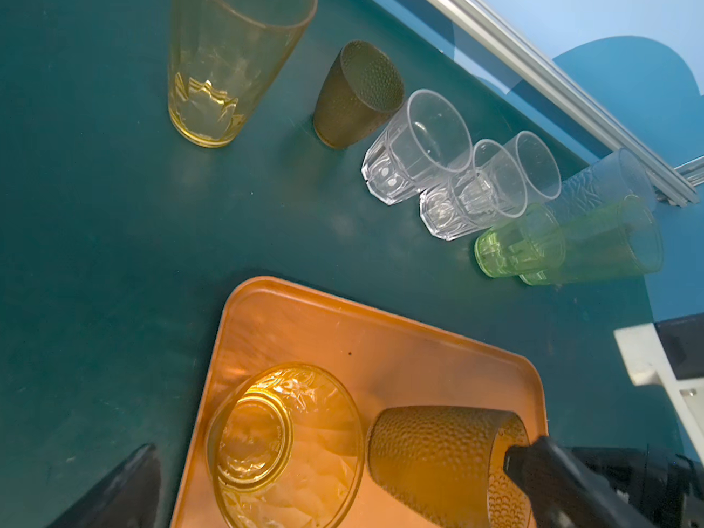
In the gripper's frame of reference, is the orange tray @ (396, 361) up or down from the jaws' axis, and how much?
down by 0.152 m
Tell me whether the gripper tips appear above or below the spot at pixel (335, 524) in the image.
above
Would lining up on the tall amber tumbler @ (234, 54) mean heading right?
no
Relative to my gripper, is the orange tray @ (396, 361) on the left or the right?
right
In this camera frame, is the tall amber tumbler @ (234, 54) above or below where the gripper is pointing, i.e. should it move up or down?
up
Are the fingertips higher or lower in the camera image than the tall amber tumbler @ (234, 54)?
lower
